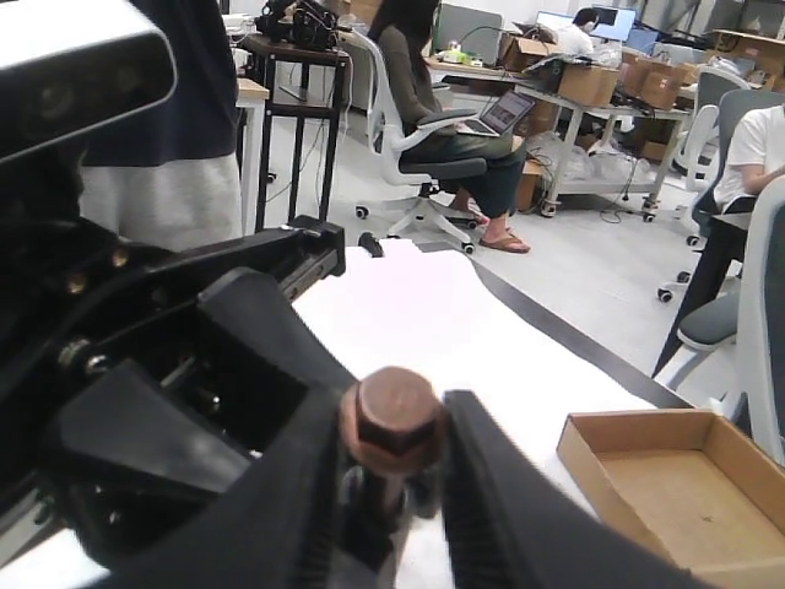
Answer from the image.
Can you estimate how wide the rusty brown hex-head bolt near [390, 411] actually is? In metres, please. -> Best guess: 0.02 meters.
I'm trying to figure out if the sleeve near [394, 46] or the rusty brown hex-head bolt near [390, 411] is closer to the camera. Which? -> The rusty brown hex-head bolt is closest.
